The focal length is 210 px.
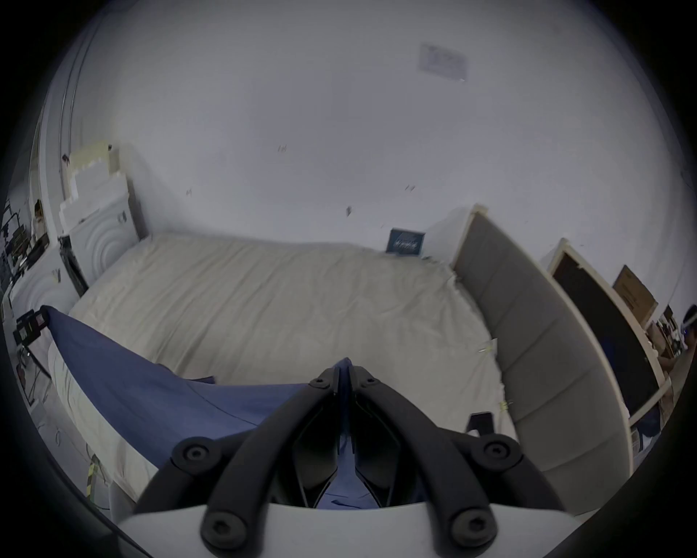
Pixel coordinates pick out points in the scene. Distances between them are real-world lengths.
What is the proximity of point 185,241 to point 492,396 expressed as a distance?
1534 mm

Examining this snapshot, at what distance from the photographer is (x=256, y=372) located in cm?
46.2

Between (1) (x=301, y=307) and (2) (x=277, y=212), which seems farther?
(2) (x=277, y=212)

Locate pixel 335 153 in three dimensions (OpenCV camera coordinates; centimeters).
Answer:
(-6.1, -55.5, 80.0)

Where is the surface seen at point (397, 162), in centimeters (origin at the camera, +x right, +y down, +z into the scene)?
(21.4, -51.4, 80.1)

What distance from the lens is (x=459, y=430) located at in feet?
1.18

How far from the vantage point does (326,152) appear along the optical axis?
31.52 inches

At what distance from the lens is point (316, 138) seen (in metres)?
0.77

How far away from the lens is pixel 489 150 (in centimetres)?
68.7

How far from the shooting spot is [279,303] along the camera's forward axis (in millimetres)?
664

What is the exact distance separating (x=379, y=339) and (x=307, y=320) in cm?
22.5

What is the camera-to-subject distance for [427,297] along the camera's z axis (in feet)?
2.42

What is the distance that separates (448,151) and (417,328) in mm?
768

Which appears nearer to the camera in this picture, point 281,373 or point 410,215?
point 281,373

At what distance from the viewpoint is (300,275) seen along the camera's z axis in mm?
798

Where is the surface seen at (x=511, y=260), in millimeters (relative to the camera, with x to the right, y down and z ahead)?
(519, -60, 527)

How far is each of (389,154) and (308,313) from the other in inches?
28.78

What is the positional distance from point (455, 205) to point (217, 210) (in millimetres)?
1275

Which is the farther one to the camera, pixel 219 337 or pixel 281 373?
pixel 219 337

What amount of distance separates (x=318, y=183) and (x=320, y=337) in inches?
27.19

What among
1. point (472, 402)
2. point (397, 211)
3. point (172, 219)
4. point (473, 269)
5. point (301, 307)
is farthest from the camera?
point (172, 219)

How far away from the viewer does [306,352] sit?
20.88 inches

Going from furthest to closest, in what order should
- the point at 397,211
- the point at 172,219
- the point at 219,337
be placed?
the point at 172,219 > the point at 397,211 > the point at 219,337
